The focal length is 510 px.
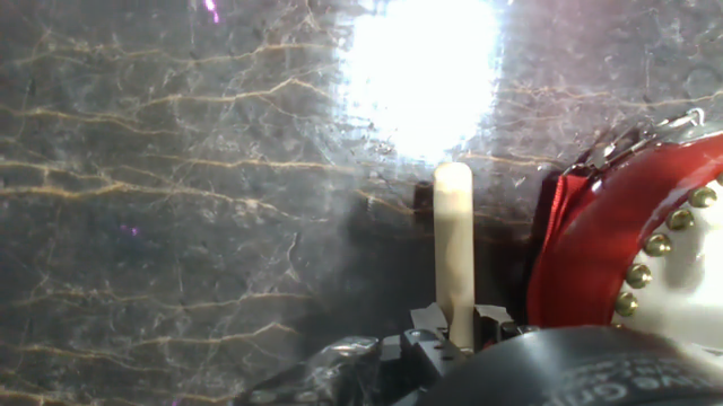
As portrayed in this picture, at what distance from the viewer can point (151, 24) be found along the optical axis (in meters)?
0.30

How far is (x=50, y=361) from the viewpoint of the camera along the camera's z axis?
326 mm

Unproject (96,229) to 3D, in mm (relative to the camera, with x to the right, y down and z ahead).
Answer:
(-167, 14, 315)

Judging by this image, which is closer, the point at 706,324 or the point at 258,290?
the point at 706,324

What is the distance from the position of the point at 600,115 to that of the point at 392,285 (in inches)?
6.05

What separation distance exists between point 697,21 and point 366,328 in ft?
0.83

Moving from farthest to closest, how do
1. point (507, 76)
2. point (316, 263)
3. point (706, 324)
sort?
point (316, 263)
point (507, 76)
point (706, 324)

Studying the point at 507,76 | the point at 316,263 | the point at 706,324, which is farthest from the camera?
the point at 316,263

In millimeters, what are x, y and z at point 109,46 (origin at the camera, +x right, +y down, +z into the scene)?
(-152, -93, 300)

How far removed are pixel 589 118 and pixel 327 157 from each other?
15.0 cm

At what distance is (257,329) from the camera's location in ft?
1.04

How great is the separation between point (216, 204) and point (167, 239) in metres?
0.04

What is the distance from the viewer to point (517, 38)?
28.6 cm

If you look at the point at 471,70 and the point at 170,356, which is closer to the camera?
the point at 471,70

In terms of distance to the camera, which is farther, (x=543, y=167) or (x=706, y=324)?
(x=543, y=167)

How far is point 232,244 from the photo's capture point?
311 millimetres

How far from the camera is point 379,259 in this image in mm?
306

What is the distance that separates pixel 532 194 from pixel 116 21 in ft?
0.86

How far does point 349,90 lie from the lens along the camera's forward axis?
0.29 meters

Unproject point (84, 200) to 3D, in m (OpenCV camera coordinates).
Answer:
(-0.173, -0.004, 0.313)

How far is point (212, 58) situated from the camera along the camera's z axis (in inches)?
11.71

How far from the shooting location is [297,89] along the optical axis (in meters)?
0.30

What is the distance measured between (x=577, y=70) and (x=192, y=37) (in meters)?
0.22
